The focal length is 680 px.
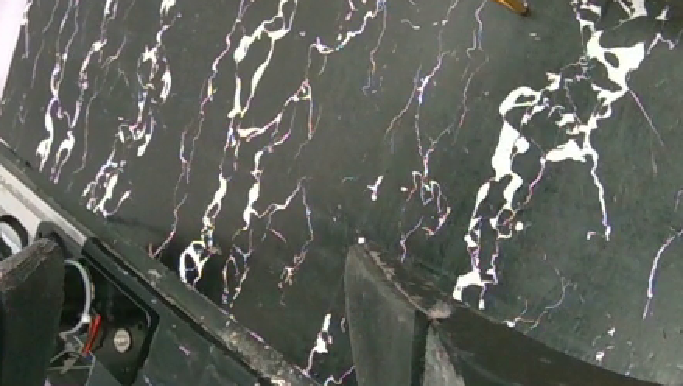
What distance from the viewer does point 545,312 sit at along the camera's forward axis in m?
0.365

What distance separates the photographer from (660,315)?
336mm

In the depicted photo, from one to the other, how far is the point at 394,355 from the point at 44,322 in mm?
70

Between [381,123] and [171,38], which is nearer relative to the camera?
[381,123]

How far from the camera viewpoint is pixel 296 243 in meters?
0.460

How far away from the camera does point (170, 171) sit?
54.0cm

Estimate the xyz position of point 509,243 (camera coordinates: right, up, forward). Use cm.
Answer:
(8.7, -2.7, 37.8)

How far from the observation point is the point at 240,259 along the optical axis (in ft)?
1.603

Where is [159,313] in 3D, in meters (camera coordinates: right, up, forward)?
(-0.149, -0.099, 0.538)

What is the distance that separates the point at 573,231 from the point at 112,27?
0.444 m

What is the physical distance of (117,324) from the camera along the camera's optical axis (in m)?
0.557

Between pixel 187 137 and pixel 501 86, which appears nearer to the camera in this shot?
pixel 501 86

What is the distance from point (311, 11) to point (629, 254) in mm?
253

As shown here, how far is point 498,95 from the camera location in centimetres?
38.8

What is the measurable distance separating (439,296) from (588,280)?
268 mm

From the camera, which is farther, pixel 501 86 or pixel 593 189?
pixel 501 86

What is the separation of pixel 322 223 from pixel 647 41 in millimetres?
210

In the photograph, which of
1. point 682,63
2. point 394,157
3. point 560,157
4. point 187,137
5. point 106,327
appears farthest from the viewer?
point 106,327

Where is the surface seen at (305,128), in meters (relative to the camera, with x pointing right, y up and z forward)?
(-0.026, 0.044, 0.463)

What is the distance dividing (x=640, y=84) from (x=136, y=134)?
1.280 feet

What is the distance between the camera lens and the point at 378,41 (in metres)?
0.436

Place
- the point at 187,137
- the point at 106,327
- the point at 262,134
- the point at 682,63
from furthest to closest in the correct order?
the point at 106,327 → the point at 187,137 → the point at 262,134 → the point at 682,63

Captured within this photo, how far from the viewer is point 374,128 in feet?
1.420
